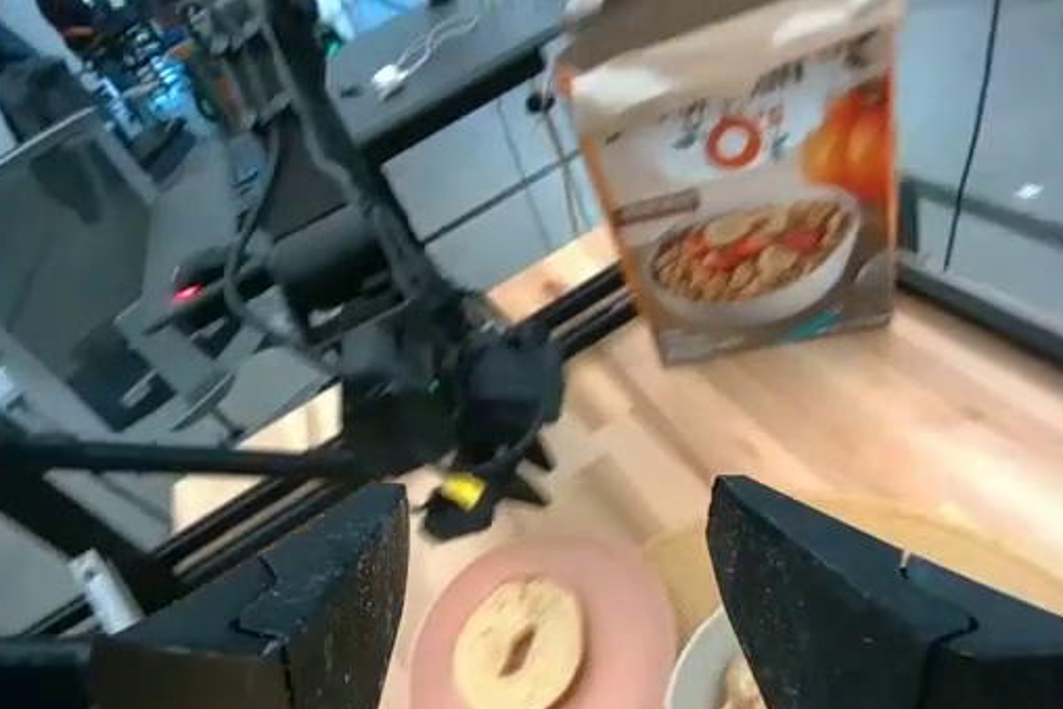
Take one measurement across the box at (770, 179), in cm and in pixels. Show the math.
Actual span ~ 21.5 cm
Edge pixels: (593, 179), (894, 179)
Span in the image = 894 - 593 = 301 px
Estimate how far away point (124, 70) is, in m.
3.570
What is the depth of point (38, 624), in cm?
69.8
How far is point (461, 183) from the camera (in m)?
3.053
